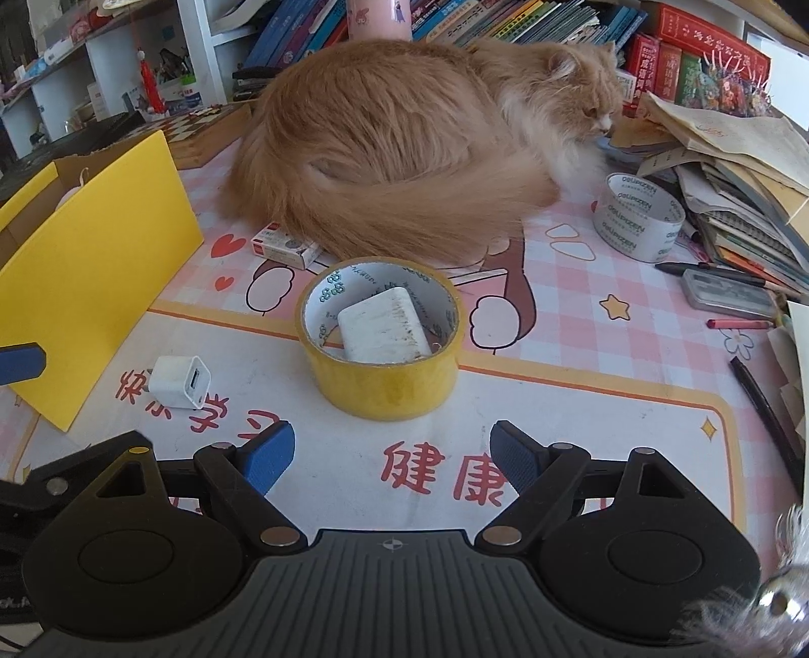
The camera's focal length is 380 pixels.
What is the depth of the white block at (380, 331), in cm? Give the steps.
True size ≈ 4.2 cm
Endpoints: (343, 345), (419, 318)
Size in pixels = √((419 - 343)² + (345 - 318)²) = 81 px
Distance = focal length × true size / size in pixels = 380 × 4.2 / 81 = 19.7 cm
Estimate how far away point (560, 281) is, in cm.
25.3
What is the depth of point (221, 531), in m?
0.055
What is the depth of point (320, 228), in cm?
26.4
